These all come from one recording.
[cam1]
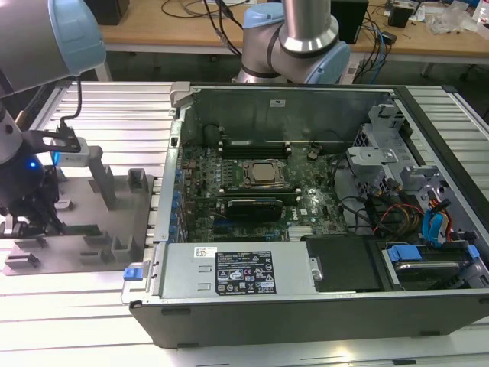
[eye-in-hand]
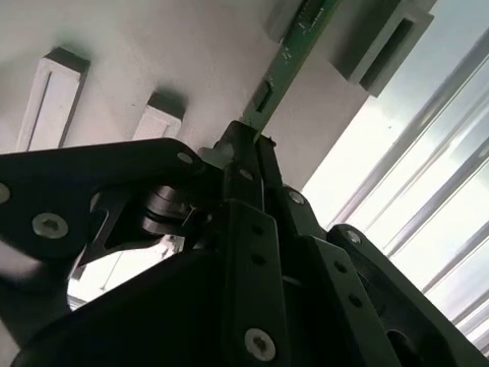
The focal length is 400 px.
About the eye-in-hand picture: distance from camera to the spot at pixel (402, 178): 221 millimetres
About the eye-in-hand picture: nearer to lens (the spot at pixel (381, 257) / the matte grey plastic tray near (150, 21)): The spot at pixel (381, 257)
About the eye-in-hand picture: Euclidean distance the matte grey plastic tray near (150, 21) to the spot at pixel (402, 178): 150 millimetres
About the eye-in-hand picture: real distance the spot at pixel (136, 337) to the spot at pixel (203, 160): 74 millimetres
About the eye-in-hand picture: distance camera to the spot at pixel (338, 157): 212 millimetres
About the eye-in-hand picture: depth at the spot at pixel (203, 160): 132 millimetres
